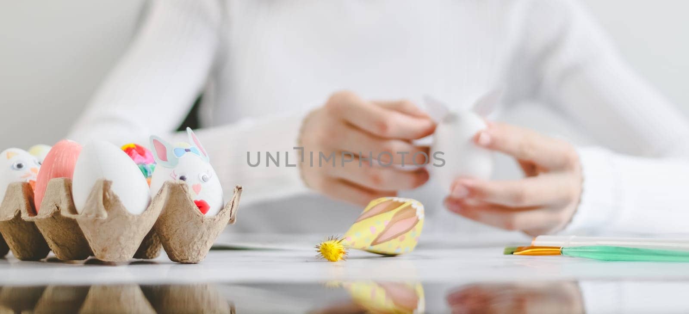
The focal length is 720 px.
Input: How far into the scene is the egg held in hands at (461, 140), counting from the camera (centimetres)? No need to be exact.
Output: 58
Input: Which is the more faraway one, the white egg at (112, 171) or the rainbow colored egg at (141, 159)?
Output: rainbow colored egg
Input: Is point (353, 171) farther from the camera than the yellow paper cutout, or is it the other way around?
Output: point (353, 171)
